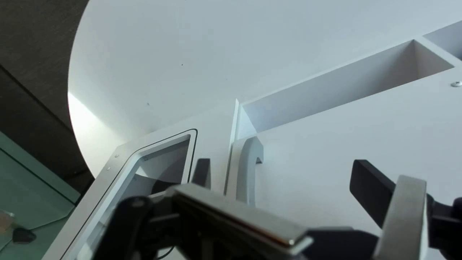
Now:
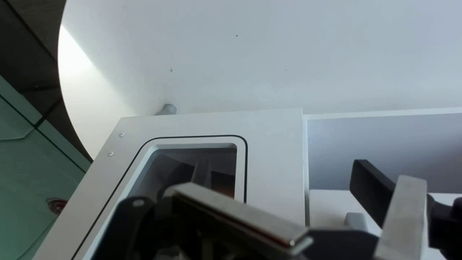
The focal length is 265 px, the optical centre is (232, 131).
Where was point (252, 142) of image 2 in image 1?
[201, 129]
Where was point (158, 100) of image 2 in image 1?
[144, 130]
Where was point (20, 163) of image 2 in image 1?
hidden
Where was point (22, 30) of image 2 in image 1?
[59, 127]
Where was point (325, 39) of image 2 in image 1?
[241, 47]
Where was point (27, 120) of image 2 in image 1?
[69, 201]
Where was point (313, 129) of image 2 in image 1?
[251, 113]
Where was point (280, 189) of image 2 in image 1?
[214, 148]
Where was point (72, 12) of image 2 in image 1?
[73, 79]
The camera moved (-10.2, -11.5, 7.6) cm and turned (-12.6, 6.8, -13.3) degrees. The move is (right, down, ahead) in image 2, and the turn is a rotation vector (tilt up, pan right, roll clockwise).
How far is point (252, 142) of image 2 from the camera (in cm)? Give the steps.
Same point in image 1: (201, 129)
Lens distortion: small
With the camera's turn undone = (201, 129) rotated by (12.6, -6.8, 13.3) degrees = (176, 58)
Shift in y = 58 - 142 = -84 px
Pixels from centre = 58 - 131 = -73 px
Depth = (focal length × move down - pixels from centre × move ahead) / shift = (265 × (-11.5) - (-73) × 7.6) / (-84) = (-3047.5 - (-554.8)) / (-84) = -2492.7 / (-84) = 29.7 cm
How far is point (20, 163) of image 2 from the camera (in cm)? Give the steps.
Same point in image 1: hidden, so can't triangulate
Depth ≈ 141.7 cm
